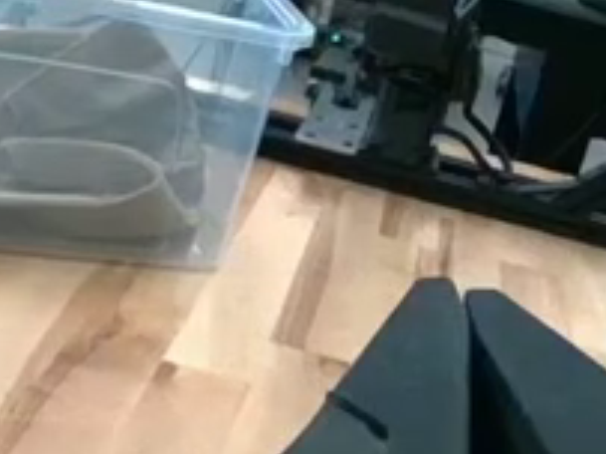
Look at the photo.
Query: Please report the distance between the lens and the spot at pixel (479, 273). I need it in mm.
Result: 602mm
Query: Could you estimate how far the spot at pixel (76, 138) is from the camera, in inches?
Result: 18.5in
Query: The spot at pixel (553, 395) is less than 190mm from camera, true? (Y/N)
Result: Y
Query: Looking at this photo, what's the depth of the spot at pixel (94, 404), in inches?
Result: 14.3in
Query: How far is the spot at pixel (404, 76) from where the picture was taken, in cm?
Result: 72.9cm
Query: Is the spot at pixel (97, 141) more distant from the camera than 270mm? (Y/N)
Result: Y
